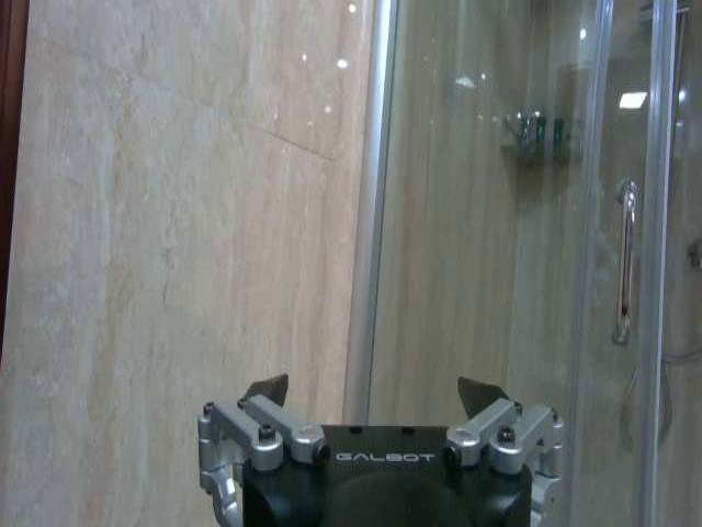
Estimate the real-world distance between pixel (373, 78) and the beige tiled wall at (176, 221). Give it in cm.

Estimated: 41.4 cm.

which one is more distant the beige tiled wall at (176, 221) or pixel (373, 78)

Pixel (373, 78) sits farther back.

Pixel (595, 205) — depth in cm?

About 45.1 cm.

